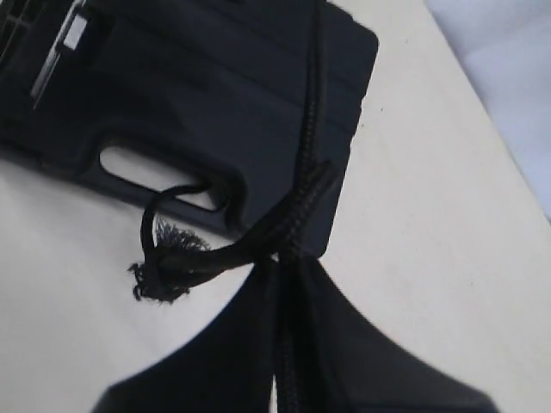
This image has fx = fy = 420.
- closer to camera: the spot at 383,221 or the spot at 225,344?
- I'd say the spot at 225,344.
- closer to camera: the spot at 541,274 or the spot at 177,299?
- I'd say the spot at 177,299.
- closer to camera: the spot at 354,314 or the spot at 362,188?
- I'd say the spot at 354,314.
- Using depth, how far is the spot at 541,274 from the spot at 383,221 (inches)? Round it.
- I'd say 10 inches.
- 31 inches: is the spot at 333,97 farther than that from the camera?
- No.
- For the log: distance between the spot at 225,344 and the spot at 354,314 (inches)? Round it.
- Best guess: 1 inch.
